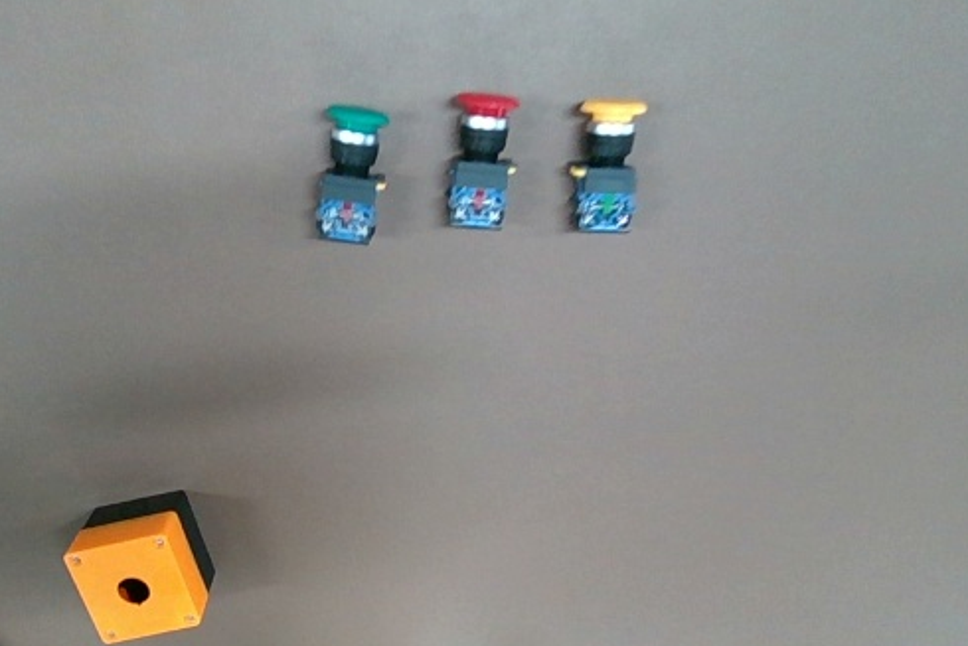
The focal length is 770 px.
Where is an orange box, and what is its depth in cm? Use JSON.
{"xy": [141, 571], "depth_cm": 51.6}
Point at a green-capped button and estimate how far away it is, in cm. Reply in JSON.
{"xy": [356, 170], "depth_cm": 46.3}
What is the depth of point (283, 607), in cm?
61.2
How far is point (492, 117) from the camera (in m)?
0.45
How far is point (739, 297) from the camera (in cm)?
53.4
